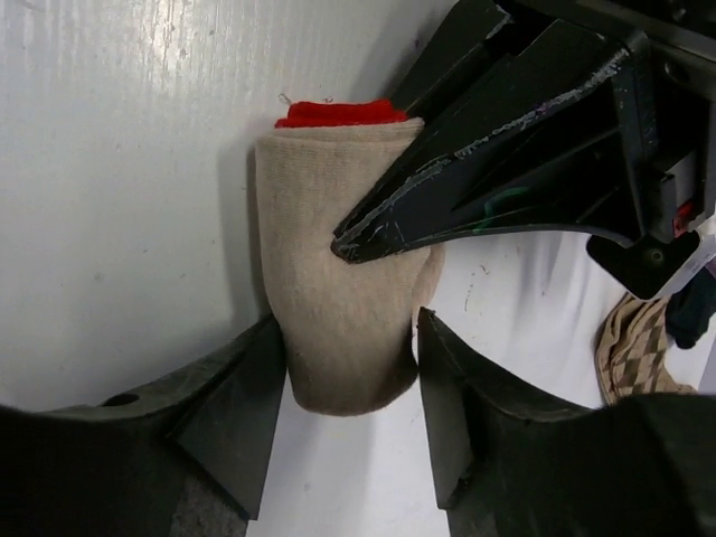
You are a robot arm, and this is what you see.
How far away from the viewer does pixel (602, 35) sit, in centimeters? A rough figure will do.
10 cm
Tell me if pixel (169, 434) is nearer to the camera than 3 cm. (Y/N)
N
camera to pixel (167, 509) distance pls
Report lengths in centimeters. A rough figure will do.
7 cm
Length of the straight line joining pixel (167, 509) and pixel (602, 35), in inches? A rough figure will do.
5 in
